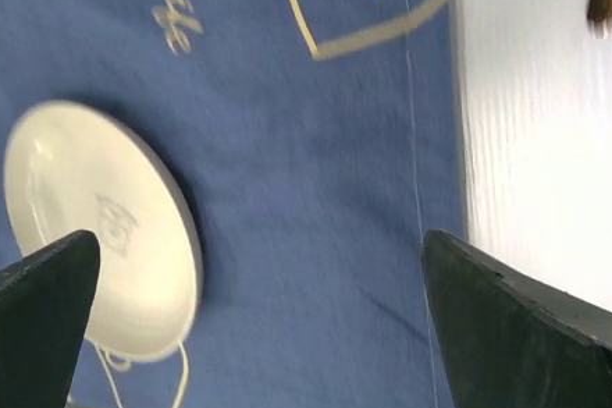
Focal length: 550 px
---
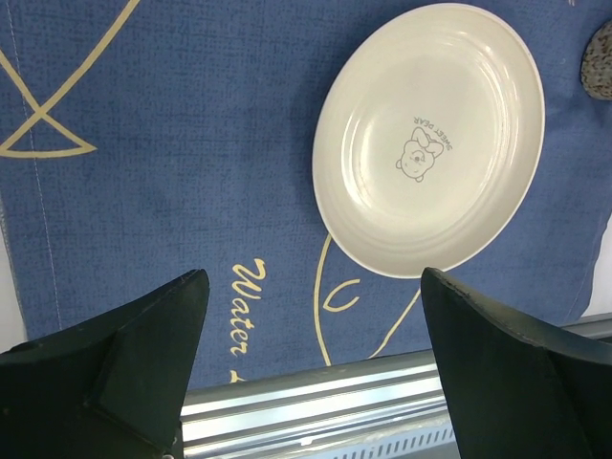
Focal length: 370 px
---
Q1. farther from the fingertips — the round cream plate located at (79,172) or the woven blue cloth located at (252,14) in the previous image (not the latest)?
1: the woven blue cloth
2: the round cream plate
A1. 2

